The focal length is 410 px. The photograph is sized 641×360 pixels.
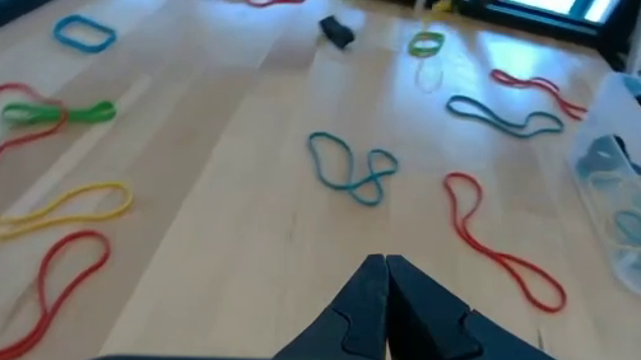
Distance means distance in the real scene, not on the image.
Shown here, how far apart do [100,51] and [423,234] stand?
0.340 metres

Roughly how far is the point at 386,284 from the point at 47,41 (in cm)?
43.8

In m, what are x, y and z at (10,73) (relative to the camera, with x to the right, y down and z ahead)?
(-0.256, -0.088, 0.353)

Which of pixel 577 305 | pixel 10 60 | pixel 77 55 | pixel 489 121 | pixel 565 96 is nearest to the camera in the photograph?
pixel 577 305

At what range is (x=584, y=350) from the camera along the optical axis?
0.783 ft

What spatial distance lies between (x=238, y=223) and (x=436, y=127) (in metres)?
0.224

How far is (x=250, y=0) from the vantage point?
55.4 cm

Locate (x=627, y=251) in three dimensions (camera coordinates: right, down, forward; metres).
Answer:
(0.240, 0.055, 0.309)

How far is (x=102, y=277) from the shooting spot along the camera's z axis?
0.747 ft

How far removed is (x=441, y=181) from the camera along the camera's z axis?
0.338m

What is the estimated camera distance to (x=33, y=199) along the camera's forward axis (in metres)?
0.260

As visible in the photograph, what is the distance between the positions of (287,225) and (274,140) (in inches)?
3.67

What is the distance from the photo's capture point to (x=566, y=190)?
35.8cm

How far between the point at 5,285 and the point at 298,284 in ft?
0.505

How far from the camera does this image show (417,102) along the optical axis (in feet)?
1.413

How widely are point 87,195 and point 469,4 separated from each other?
0.611 metres

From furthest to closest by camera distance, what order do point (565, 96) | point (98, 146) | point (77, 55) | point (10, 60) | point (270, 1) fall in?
point (270, 1)
point (565, 96)
point (77, 55)
point (10, 60)
point (98, 146)

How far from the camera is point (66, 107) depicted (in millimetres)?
330

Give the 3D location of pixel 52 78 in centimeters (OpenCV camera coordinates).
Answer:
(-22.5, -8.5, 35.7)

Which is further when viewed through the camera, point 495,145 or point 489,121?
point 489,121

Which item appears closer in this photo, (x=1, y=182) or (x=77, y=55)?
(x=1, y=182)

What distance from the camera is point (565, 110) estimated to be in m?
0.477

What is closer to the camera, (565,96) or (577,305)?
(577,305)
